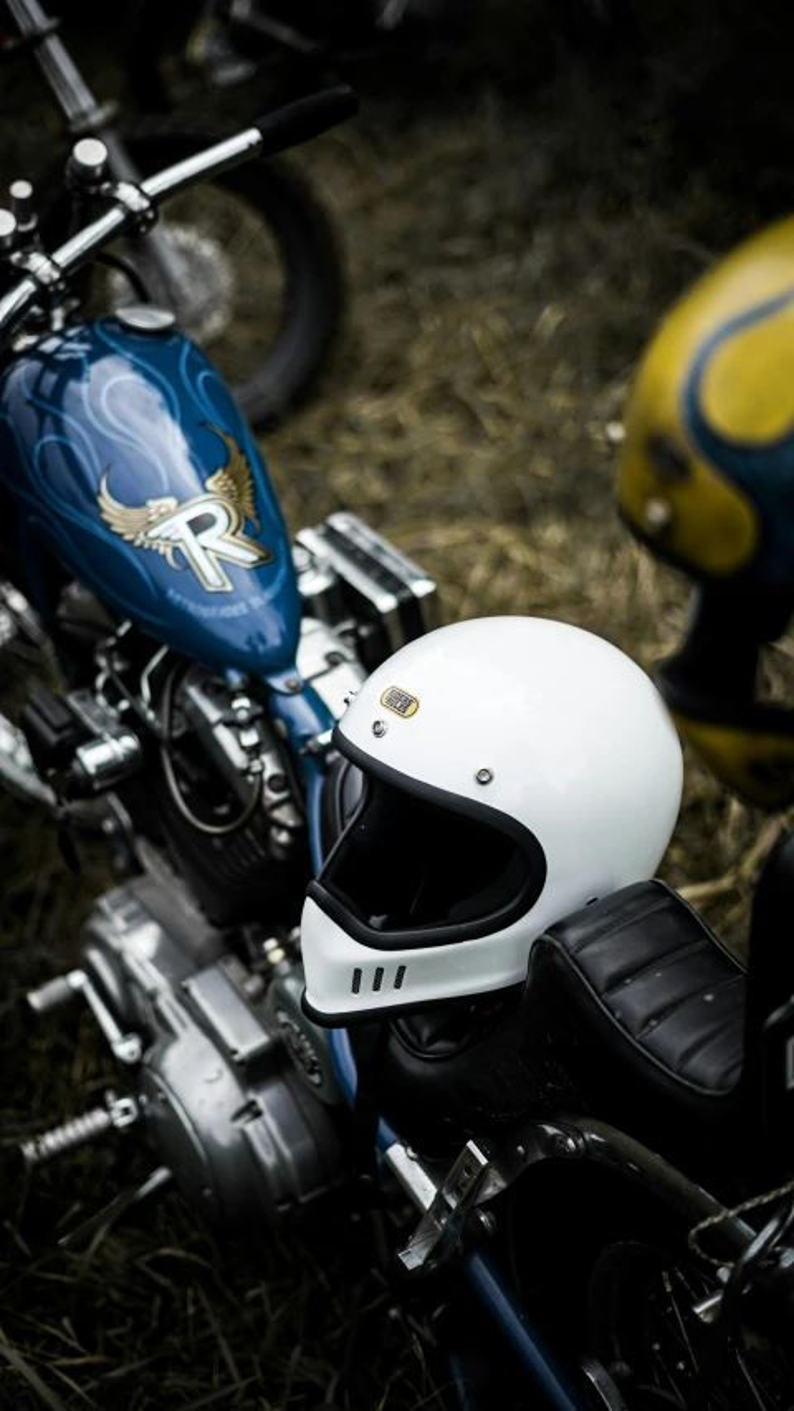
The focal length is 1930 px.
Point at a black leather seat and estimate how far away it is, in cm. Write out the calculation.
Position in the image: (647, 1008)
Edges: (588, 908), (720, 1133)
Apparent span = √((720 − 588)² + (1133 − 908)²) = 261 px
Real span ≈ 18.9 cm
Distance from the camera = focal length × real span ÷ apparent span = 1930 × 18.9 ÷ 261 = 139.8 cm
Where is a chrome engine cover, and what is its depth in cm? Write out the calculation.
Position in the image: (209, 1059)
Edges: (119, 887), (291, 1214)
Apparent span = √((291 − 119)² + (1214 − 887)²) = 369 px
Real span ≈ 33.9 cm
Distance from the camera = focal length × real span ÷ apparent span = 1930 × 33.9 ÷ 369 = 177.3 cm
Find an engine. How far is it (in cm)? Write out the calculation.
Position in the image: (215, 882)
Edges: (196, 1205), (300, 535)
Apparent span = √((300 − 196)² + (1205 − 535)²) = 678 px
Real span ≈ 63.5 cm
Distance from the camera = focal length × real span ÷ apparent span = 1930 × 63.5 ÷ 678 = 180.8 cm
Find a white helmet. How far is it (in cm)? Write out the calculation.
Position in the image: (485, 813)
Edges: (320, 1021), (614, 647)
Apparent span = √((614 − 320)² + (1021 − 647)²) = 476 px
Real span ≈ 36.6 cm
Distance from the camera = focal length × real span ÷ apparent span = 1930 × 36.6 ÷ 476 = 148.4 cm
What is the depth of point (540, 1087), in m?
1.484
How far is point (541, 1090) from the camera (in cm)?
148.4
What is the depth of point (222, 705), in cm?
175.8
